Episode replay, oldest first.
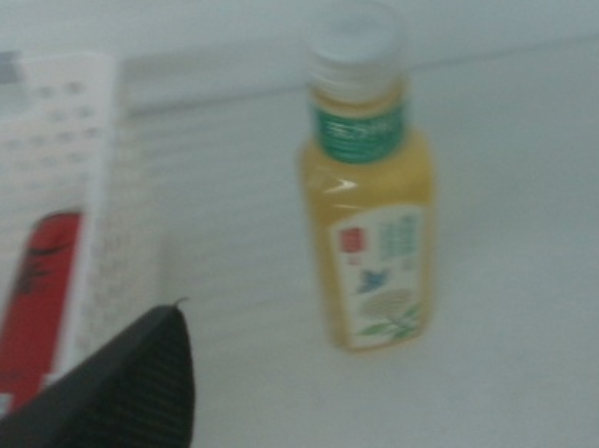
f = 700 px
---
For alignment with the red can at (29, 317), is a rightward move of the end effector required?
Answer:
No
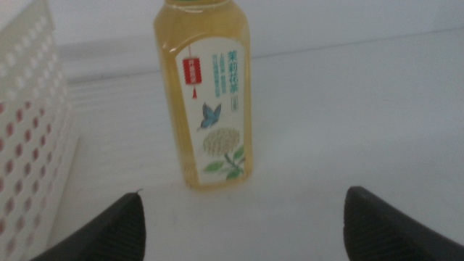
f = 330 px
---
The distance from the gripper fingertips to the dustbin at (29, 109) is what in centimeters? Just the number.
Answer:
20.2
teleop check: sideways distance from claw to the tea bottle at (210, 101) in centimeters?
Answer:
1.9 left
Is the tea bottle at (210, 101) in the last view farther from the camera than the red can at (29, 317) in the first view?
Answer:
No
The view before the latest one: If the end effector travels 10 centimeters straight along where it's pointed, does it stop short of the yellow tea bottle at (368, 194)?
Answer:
Yes
